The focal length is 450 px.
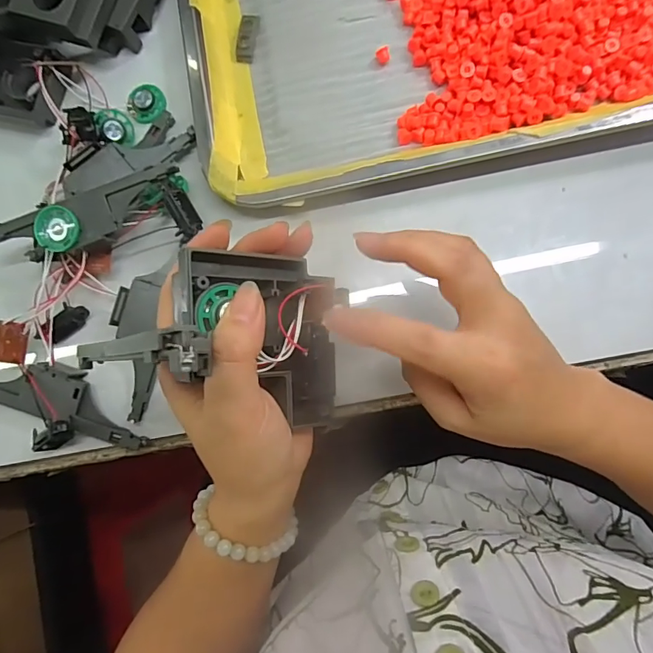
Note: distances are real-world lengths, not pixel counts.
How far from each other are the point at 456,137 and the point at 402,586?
0.860ft

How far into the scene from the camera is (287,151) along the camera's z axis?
12.36 inches

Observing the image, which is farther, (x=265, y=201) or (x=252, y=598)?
(x=265, y=201)

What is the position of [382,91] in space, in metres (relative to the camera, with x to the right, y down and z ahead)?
(0.039, -0.163, 0.313)

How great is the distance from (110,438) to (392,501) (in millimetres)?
193

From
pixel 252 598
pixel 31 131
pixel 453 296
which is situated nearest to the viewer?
pixel 453 296

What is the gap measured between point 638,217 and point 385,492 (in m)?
0.245

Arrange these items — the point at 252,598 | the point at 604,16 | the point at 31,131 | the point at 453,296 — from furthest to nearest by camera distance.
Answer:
1. the point at 31,131
2. the point at 604,16
3. the point at 252,598
4. the point at 453,296

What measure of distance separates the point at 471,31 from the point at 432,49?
2.5 centimetres

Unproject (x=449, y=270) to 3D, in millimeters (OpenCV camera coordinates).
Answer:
(52, -24, 190)

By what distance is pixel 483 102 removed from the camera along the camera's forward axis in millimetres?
291

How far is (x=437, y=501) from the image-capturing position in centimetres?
30.3

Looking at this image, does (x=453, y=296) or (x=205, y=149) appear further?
(x=205, y=149)

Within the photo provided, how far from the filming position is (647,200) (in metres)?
0.285

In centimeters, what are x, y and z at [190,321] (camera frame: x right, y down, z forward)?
(-5.6, -0.2, 18.6)

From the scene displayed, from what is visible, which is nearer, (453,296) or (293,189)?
(453,296)

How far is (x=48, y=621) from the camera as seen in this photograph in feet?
1.503

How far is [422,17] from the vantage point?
1.009 ft

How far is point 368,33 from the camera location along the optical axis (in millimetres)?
317

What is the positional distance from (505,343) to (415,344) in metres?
0.048

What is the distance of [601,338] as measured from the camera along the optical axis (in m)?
0.278

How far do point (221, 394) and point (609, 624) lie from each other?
0.587 feet

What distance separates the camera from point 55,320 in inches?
11.82
